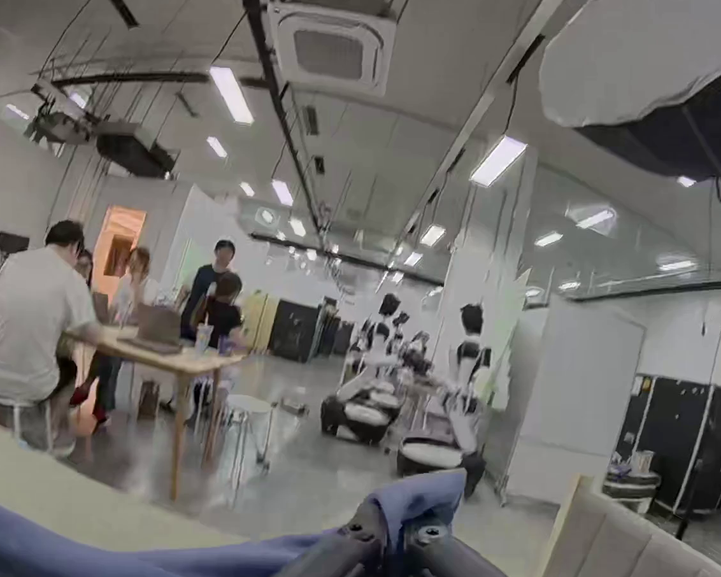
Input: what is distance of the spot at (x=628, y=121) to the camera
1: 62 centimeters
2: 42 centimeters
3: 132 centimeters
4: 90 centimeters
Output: 1
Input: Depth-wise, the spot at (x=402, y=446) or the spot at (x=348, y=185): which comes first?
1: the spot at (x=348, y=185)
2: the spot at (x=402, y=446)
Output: 2
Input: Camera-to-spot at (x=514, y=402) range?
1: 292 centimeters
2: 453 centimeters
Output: 1
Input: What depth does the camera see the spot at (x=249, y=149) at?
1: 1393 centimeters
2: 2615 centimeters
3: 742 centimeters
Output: 3
